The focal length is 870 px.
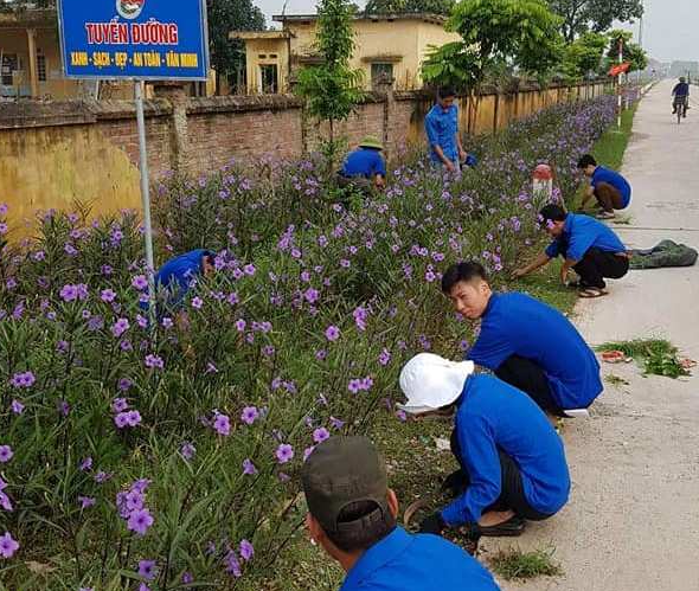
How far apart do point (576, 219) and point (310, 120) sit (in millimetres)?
5873

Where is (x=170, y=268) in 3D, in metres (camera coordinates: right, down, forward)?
(-1.06, -0.16, 5.21)

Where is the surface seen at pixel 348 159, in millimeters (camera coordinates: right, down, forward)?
(-5, -1530, 9851)

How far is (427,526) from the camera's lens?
359 cm

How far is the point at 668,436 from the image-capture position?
4728 millimetres

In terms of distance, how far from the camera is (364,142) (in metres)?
9.84

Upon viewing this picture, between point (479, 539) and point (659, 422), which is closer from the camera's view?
point (479, 539)

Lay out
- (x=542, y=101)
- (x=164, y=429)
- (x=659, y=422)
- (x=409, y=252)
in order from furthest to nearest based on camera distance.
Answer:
(x=542, y=101) → (x=409, y=252) → (x=659, y=422) → (x=164, y=429)

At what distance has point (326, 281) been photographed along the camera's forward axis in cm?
526

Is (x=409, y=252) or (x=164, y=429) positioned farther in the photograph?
(x=409, y=252)

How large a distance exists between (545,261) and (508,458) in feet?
13.7

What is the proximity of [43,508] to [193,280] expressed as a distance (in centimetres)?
154

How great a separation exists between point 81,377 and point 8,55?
29.4 meters

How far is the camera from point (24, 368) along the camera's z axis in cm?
342

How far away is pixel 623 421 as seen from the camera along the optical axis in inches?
195

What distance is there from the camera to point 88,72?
520 centimetres

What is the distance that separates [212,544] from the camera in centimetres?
264

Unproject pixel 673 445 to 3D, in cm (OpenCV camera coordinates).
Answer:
(173, 80, 461)

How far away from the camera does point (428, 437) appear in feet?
15.3

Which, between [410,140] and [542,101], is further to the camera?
[542,101]

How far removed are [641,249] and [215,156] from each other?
491 centimetres

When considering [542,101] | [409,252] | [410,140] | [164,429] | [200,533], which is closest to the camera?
[200,533]

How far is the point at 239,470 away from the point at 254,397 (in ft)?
3.34
